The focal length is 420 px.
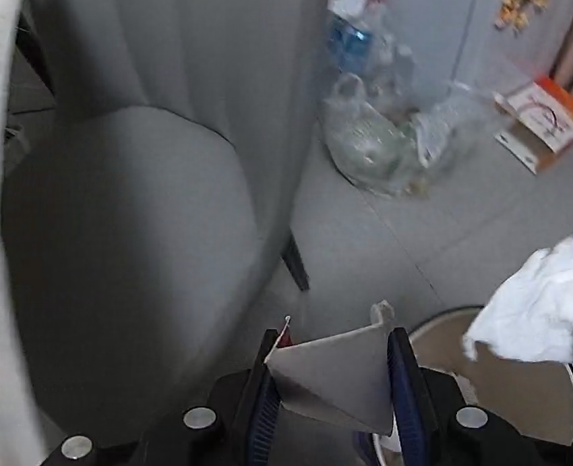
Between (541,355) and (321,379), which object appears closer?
(321,379)

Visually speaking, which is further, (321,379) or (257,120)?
(257,120)

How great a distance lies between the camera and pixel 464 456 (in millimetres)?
66

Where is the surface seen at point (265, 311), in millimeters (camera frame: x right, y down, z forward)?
(-46, 164, 864)

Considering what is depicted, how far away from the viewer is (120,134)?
54.5 centimetres

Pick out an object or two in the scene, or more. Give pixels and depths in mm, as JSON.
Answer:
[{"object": "carton", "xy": [543, 121], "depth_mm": 920}, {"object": "grey chair", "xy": [172, 87], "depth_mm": 522}, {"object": "paper scrap", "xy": [334, 378], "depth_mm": 95}]

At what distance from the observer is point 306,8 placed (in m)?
0.248

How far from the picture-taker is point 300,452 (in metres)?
0.732

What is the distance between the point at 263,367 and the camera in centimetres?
9.7

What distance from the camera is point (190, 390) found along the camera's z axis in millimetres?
394

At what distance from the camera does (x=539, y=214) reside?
3.017 feet

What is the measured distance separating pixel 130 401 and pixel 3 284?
291 millimetres

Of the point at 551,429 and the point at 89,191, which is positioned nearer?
the point at 551,429

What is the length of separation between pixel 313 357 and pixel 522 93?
3.816 feet

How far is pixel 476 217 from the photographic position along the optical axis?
3.040ft

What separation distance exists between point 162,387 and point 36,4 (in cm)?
52.4

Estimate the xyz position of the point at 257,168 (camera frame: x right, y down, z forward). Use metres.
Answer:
(-0.030, -0.065, 0.413)

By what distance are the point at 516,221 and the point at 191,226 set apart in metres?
0.811
